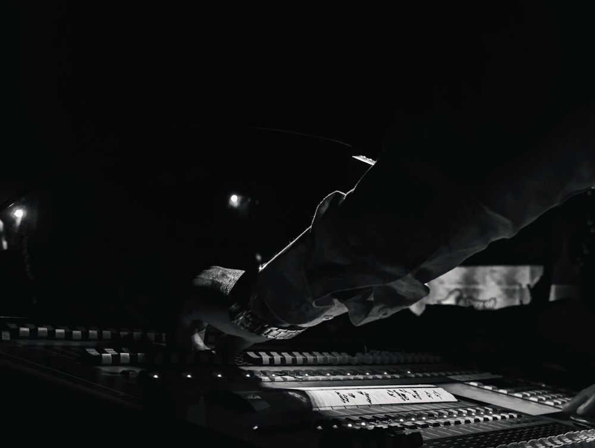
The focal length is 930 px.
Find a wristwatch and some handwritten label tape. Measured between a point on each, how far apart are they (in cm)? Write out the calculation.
Wristwatch: pixel (257, 323), depth ≈ 114.2 cm
Handwritten label tape: pixel (378, 395), depth ≈ 118.9 cm
Difference across the image ≈ 18.1 cm
Depth difference = 118.9 - 114.2 = 4.7 cm
Total distance = √(difference across the image² + depth difference²) = √(18.1² + 4.7²) = 18.7 cm
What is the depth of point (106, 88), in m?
1.566
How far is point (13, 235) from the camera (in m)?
1.482
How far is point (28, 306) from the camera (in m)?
1.478
